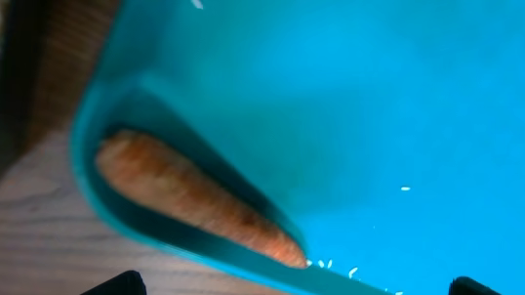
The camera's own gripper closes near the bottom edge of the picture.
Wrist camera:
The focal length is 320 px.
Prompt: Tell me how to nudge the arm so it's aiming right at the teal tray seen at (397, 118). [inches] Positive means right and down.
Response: 2.1, -1.0

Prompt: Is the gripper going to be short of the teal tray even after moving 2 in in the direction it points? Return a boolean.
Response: true

